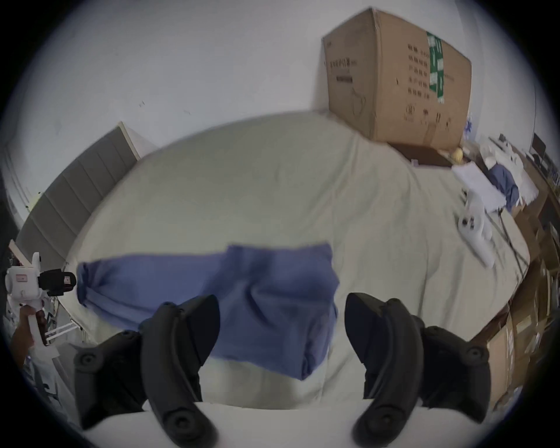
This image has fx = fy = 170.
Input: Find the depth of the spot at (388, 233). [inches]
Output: Somewhere near 9.6 inches.
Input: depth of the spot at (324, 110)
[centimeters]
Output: I'd say 83.4 centimeters.
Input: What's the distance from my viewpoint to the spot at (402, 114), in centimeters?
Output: The camera is 38.5 centimeters from the spot at (402, 114).
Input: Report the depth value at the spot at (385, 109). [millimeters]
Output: About 390 millimeters from the camera.
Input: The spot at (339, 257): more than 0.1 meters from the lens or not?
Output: yes
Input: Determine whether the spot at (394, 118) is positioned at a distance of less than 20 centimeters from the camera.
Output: no
